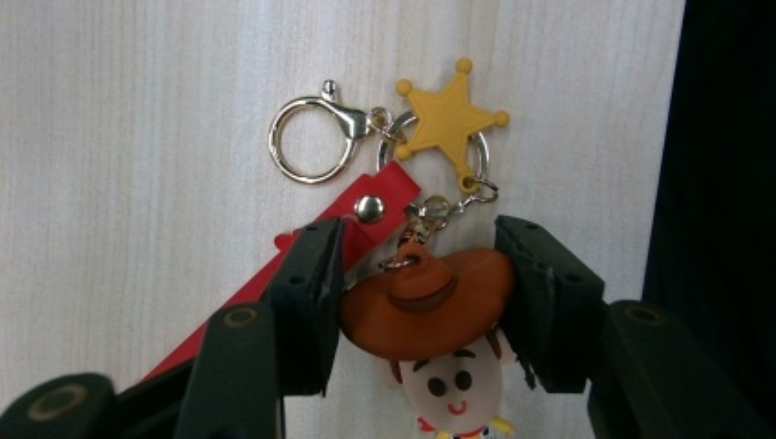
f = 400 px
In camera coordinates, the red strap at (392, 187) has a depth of 105 millimeters.
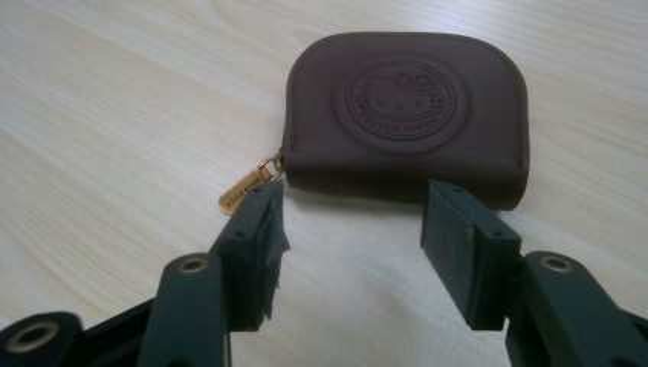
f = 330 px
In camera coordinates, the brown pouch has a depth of 145 millimeters.
